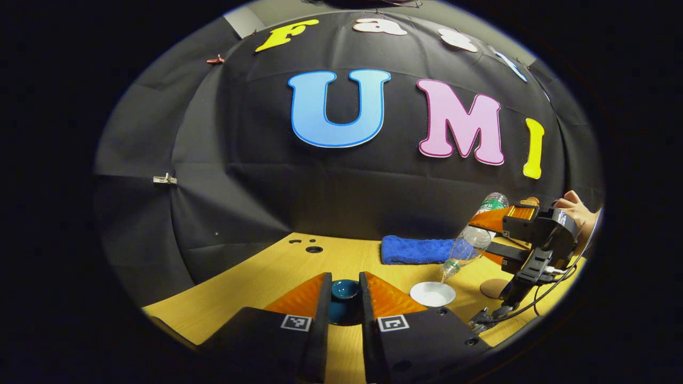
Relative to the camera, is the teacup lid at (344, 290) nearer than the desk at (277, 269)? yes
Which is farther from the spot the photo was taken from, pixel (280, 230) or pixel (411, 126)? pixel (280, 230)
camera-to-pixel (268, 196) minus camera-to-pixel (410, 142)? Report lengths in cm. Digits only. 12
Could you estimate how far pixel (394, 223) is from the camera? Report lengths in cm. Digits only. 53
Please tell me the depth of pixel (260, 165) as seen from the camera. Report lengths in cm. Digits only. 51
